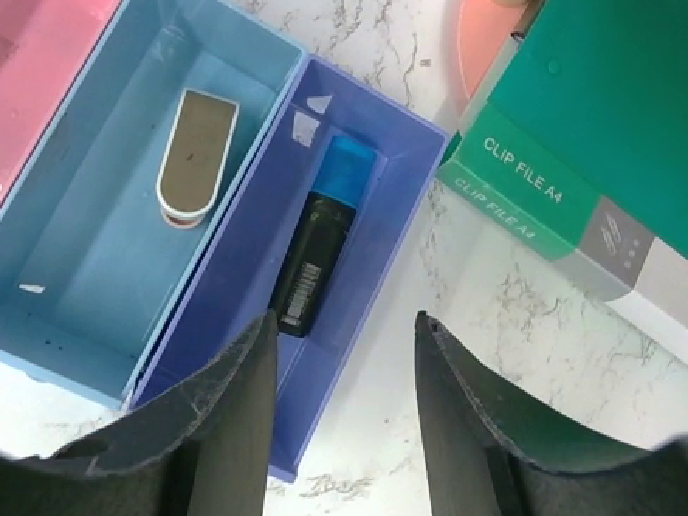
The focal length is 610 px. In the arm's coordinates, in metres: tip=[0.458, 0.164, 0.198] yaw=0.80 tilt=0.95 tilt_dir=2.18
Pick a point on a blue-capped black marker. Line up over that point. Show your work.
Blue-capped black marker: at (333, 199)
Where the gripper would land: (260, 306)
Gap right in the picture ≈ 0.035 m
Gap up in the picture ≈ 0.056 m
Picture right, in the arm's axes = (cos(yaw), sin(yaw)) = (cos(0.80), sin(0.80)) = (0.697, 0.717)
Picture up, in the arm's axes = (-sin(yaw), cos(yaw)) = (-0.717, 0.697)
Move = gap right * picture right + gap up * picture up = 0.035 * (0.697, 0.717) + 0.056 * (-0.717, 0.697) = (-0.016, 0.064) m
Target = tip + move = (0.458, 0.164) + (-0.016, 0.064) = (0.442, 0.228) m
Length of the move = sqrt((-0.016)^2 + 0.064^2) = 0.066 m
Lined up already (within 0.02 m)? 0.066 >= 0.02, so no
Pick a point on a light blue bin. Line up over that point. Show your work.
Light blue bin: at (68, 290)
Where the gripper would land: (260, 306)
Gap right in the picture ≈ -0.094 m
Gap up in the picture ≈ 0.009 m
Picture right, in the arm's axes = (cos(yaw), sin(yaw)) = (cos(0.80), sin(0.80)) = (0.697, 0.717)
Picture up, in the arm's axes = (-sin(yaw), cos(yaw)) = (-0.717, 0.697)
Move = gap right * picture right + gap up * picture up = -0.094 * (0.697, 0.717) + 0.009 * (-0.717, 0.697) = (-0.072, -0.061) m
Target = tip + move = (0.458, 0.164) + (-0.072, -0.061) = (0.386, 0.103) m
Length of the move = sqrt((-0.072)^2 + (-0.061)^2) = 0.094 m
Lined up already (within 0.02 m)? 0.094 >= 0.02, so no
